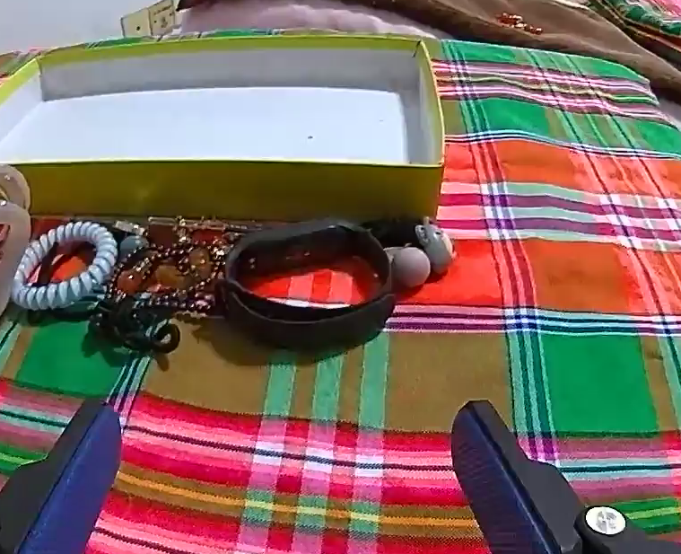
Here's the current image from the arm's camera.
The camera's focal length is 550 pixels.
Could you estimate how far point (327, 121) is from the camera?
1: 2.018 meters 2: 0.307 meters 3: 1.077 meters 4: 0.575 meters
2

Could you estimate how far point (143, 473) is from the camera?
1: 0.155 meters 2: 0.080 meters
1

Could you estimate how far point (511, 11) is from the camera?
1: 0.568 meters 2: 0.171 meters 3: 0.312 meters
1

Could you estimate how far point (611, 211) is from the camera?
1: 0.120 meters 2: 0.528 meters 3: 0.252 meters 4: 0.057 meters
3

Could you estimate how far point (505, 54) is from the camera?
1: 0.093 meters 2: 0.390 meters 3: 0.046 meters 4: 0.191 meters
2

